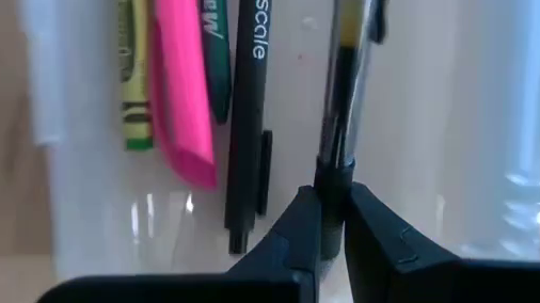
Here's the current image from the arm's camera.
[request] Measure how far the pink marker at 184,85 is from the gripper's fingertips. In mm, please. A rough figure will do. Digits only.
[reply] 55
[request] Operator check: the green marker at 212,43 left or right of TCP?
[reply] left
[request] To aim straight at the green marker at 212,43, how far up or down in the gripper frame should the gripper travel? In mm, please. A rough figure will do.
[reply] up 47
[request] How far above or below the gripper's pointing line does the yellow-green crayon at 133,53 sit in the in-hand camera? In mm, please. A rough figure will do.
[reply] up 44
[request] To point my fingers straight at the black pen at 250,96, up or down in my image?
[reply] up
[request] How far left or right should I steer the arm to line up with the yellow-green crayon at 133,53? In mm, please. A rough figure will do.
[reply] left 57
